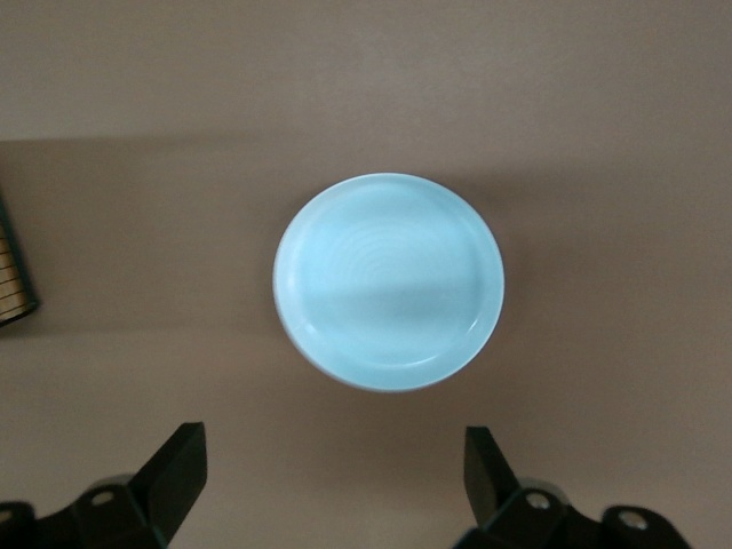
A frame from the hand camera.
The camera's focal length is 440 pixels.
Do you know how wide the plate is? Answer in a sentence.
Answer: Width-wise, the plate comes in at 18.3 cm.
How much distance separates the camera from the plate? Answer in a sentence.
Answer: The plate has a depth from the camera of 36.2 cm.
